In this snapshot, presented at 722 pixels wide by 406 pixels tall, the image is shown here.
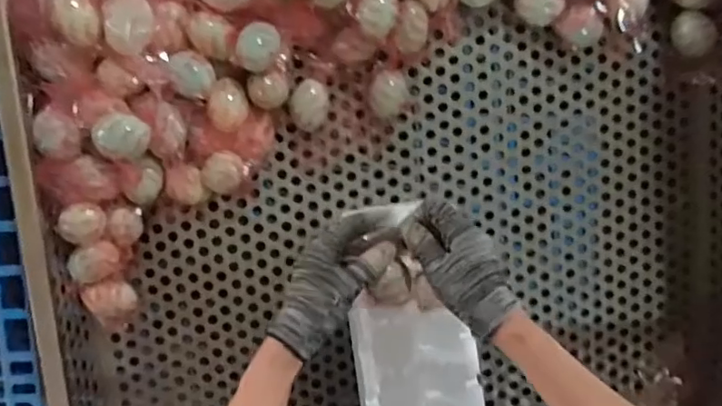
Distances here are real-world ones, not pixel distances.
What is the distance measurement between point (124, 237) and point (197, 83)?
0.659ft

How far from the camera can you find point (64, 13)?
55.2 cm

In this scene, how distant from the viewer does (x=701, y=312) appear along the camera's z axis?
0.712 m

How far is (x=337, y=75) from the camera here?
0.690 meters

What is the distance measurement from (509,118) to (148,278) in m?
0.505

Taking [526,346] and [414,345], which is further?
[414,345]

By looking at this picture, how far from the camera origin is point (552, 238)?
0.724 m

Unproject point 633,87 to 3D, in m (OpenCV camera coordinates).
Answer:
(0.351, -0.146, 0.711)

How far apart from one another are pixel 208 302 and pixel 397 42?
39.4 centimetres

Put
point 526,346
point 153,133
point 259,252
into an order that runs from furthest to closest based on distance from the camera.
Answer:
point 259,252, point 153,133, point 526,346

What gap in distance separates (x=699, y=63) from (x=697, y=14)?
0.065 meters

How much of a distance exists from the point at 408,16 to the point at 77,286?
0.497 meters

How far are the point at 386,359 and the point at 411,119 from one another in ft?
0.987

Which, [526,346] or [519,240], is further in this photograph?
[519,240]

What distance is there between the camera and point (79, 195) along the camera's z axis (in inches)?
23.67

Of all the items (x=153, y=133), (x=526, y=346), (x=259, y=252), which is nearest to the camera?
(x=526, y=346)

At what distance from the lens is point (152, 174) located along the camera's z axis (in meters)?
0.615

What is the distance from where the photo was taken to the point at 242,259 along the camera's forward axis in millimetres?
690

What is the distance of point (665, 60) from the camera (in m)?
0.709

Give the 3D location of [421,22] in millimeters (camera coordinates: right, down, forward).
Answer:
(70, -204, 641)

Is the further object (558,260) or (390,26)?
(558,260)

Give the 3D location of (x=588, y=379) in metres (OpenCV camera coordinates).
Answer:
(0.176, 0.137, 0.407)

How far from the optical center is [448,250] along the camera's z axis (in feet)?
1.564
